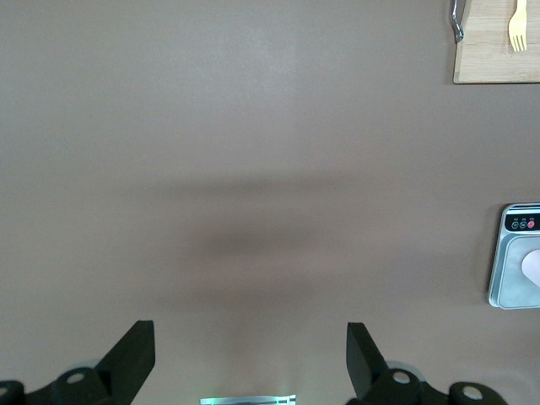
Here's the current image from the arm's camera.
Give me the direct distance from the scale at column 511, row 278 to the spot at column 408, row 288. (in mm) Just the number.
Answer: 178
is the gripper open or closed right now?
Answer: it's open, with a wide gap between the two black fingers.
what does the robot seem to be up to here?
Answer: it looks like it's hovering over a tabletop with nothing in its grip, though the exact task isn't clear.
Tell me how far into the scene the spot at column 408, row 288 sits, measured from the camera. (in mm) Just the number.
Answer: 608
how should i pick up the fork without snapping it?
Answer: grip it gently by the handle and avoid squeezing or bending the thin tines.
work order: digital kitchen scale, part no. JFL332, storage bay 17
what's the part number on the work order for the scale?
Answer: it's JFL332
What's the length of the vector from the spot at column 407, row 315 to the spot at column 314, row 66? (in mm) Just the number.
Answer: 483
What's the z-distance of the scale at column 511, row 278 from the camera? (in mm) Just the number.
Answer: 580
